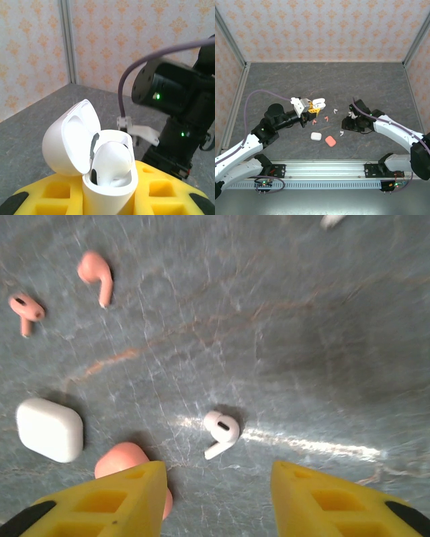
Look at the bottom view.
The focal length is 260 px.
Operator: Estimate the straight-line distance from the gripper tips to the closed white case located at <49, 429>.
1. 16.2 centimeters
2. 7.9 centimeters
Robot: 1
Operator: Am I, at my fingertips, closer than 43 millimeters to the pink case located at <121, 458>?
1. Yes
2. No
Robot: 2
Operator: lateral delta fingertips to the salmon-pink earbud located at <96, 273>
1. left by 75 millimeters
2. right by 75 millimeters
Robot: 1
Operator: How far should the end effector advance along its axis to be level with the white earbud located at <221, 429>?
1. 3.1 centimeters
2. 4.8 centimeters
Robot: 2
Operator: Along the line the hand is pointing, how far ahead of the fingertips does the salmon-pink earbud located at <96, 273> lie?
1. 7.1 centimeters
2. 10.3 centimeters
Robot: 2
